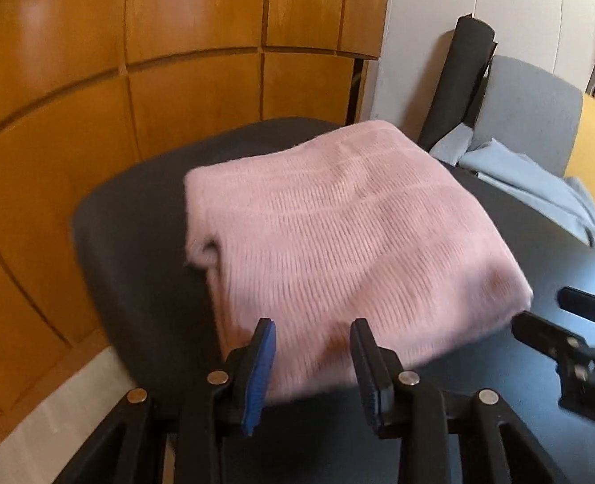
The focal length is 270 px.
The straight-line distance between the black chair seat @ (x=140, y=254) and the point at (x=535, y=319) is 32.1 cm.
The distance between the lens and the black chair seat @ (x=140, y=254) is 24.0 cm.
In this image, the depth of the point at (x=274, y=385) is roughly 13.0 cm.
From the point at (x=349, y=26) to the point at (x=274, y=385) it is 113.7 cm.
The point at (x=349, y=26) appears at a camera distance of 79.6 cm.
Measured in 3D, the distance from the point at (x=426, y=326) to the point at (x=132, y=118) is 62.4 cm.
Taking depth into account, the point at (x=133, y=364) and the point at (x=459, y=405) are 20.1 cm apart.
